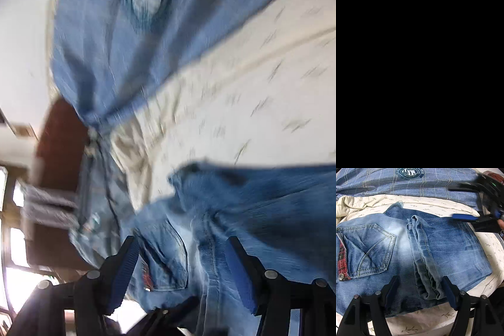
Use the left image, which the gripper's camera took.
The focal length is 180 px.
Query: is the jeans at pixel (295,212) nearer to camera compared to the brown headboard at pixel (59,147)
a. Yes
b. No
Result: a
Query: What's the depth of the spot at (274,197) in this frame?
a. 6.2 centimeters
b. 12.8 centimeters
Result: b
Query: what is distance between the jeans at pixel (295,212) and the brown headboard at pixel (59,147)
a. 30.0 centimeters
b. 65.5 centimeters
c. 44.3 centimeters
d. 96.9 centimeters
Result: d
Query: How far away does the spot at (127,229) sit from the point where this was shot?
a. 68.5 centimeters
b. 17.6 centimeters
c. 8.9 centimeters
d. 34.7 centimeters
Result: d
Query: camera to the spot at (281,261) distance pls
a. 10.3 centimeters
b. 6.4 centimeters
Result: a
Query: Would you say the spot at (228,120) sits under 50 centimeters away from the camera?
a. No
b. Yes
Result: b
